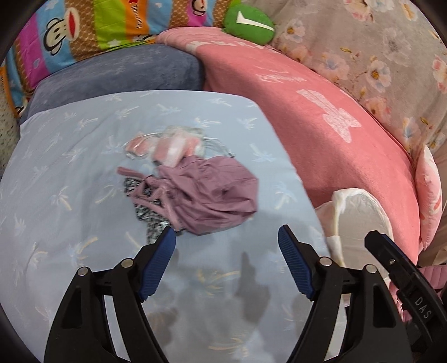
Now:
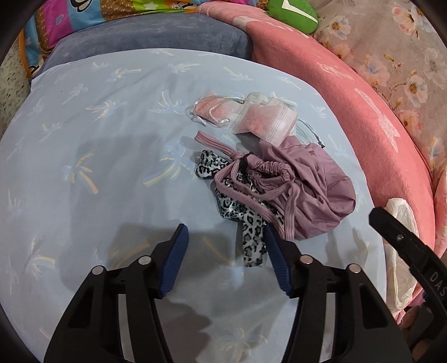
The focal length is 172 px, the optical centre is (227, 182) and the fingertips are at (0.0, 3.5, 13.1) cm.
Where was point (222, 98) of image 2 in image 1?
[144, 136]
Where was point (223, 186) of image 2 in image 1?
[136, 199]
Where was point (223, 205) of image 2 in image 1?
[137, 212]
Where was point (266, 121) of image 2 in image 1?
[164, 150]
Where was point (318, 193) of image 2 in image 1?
[191, 197]
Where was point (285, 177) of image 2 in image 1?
[162, 189]
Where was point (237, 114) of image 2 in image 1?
[154, 146]
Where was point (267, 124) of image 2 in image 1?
[165, 152]
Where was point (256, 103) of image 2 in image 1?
[167, 135]
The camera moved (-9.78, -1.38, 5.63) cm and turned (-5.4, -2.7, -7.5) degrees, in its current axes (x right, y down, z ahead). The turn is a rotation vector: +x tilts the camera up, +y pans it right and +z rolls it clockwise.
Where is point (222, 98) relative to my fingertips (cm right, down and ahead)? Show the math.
Same point in image 1: (144, 136)
Lens distortion: too large to triangulate
Estimated depth ~ 17.7 cm
Right of the camera ~ -0.6 cm
Down from the camera ~ -9.5 cm
Offset = (right, down, depth) - fingertips = (-0.6, -9.5, 17.7) - (0.0, 3.5, 13.1) = (-0.6, -13.0, 4.6) cm
Between the fingers? no
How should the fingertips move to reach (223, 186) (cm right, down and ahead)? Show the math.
Same point in image 1: (136, 199)
Lens distortion: too large to triangulate
Estimated depth ~ 12.9 cm
Right of the camera = (x - centre x) * depth / focal length = (223 - 227) * 12.9 / 172 = -0.3 cm
Down from the camera = (y - centre y) * depth / focal length = (186 - 182) * 12.9 / 172 = 0.3 cm
Offset = (right, down, depth) - fingertips = (-0.3, 0.3, 12.9) - (0.0, 3.5, 13.1) = (-0.3, -3.2, -0.2) cm
Between the fingers? no
